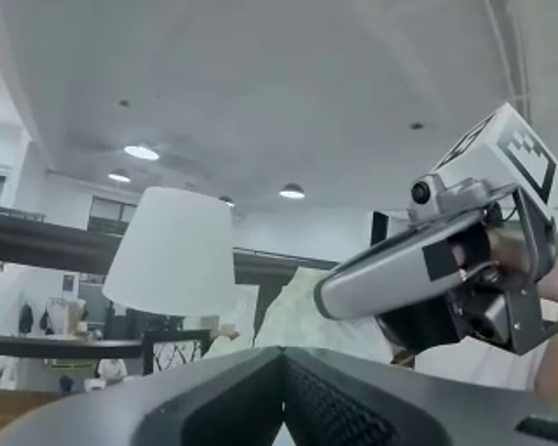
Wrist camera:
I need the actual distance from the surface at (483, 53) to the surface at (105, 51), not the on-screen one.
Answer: 426 cm
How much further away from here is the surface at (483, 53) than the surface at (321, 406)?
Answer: 207 cm
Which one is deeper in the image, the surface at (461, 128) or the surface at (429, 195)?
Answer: The surface at (461, 128)
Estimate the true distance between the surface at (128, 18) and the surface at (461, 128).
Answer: 445 cm
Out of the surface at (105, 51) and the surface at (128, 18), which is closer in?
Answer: The surface at (128, 18)
